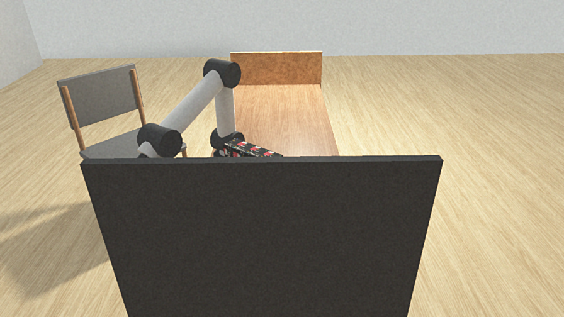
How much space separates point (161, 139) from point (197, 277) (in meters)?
0.59

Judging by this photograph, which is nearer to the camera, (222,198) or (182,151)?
(222,198)

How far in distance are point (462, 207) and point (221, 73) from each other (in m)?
1.74

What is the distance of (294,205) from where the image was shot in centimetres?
65.9

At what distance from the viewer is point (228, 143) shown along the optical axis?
3.829ft

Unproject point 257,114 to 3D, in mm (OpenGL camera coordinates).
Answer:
(-134, 243, -2087)

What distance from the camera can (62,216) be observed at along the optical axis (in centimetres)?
229.1

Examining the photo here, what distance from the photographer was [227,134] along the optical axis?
1556mm

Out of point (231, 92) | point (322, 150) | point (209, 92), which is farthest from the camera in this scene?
point (322, 150)

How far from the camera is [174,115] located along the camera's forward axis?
1.29m

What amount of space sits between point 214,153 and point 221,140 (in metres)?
0.09

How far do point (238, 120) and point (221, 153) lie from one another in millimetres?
453

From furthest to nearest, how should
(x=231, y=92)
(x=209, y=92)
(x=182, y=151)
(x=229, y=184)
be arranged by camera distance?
(x=182, y=151), (x=231, y=92), (x=209, y=92), (x=229, y=184)

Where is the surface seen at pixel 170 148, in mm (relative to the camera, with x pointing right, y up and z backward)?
(-370, 35, -1252)

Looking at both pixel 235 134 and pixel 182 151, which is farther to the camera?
pixel 182 151

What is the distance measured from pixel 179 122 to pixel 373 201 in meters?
0.84

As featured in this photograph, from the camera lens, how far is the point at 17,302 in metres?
1.73

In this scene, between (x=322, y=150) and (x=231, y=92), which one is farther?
(x=322, y=150)

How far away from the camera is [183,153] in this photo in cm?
210.6

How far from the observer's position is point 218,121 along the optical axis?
1538mm

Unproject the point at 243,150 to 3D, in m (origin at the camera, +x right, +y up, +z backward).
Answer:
(-0.114, 0.023, -1.123)

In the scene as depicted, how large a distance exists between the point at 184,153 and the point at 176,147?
85.8cm

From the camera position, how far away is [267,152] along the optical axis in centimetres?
111.1
